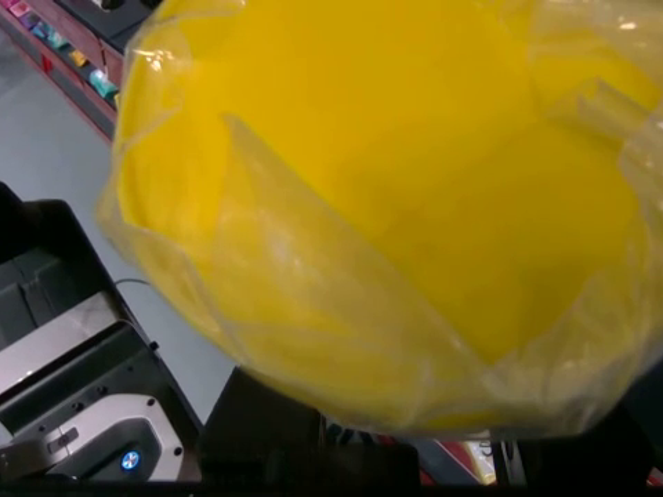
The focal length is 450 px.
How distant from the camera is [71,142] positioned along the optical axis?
198.2 centimetres

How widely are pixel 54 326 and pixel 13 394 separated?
0.07m

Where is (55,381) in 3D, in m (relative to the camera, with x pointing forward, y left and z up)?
(0.483, 0.282, -0.137)

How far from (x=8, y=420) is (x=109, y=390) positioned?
9.5cm

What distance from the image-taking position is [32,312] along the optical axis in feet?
1.73

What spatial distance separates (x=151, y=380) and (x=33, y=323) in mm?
151

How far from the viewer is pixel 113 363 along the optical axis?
500 mm

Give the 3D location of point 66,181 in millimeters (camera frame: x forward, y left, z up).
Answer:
(1866, 1045, 265)

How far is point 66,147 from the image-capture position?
197.7 cm

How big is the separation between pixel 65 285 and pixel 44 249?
67 millimetres

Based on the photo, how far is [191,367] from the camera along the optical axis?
1.36 m

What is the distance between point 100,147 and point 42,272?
1.56 m

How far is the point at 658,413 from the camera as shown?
0.720 feet

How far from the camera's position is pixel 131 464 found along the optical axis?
1.463ft

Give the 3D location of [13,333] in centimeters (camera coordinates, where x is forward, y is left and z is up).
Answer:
(51.6, 34.6, -9.3)

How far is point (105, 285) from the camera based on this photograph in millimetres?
536

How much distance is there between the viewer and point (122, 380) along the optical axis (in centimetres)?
49.0
